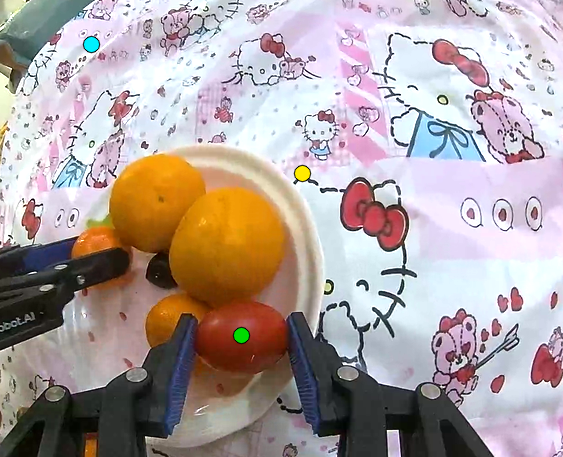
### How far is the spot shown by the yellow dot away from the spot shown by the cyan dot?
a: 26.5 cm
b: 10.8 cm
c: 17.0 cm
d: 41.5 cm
d

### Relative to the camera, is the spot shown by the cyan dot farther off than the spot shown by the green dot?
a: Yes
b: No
a

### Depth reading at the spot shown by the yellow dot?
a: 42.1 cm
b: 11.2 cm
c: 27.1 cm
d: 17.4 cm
d

